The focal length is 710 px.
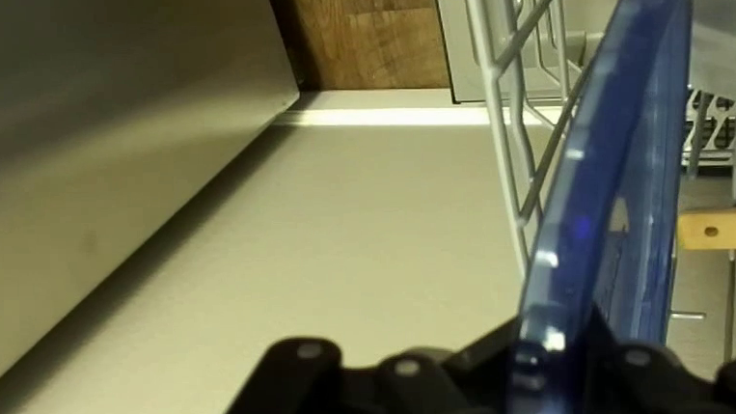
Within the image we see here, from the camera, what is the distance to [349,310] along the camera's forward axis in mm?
666

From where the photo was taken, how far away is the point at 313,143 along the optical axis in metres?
0.986

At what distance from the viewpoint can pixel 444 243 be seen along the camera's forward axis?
0.721m

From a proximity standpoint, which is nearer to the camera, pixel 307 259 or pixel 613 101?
pixel 613 101

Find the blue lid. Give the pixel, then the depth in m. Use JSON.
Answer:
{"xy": [610, 154], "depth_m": 0.146}

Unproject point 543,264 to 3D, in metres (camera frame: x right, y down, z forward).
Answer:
(0.035, 0.011, 0.137)

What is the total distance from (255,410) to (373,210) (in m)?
0.696

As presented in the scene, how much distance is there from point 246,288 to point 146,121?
0.208 m

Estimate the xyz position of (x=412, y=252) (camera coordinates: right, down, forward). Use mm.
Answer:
(46, 47, 720)

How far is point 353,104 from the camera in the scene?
104.0cm

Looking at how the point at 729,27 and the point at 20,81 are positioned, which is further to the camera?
the point at 20,81

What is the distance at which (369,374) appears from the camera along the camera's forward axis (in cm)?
12.7

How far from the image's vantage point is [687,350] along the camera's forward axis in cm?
35.7

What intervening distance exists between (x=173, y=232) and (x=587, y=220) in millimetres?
774

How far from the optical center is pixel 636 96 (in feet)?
0.498

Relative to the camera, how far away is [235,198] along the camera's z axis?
899 mm

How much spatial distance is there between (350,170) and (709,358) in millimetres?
598

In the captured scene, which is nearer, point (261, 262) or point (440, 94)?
point (261, 262)
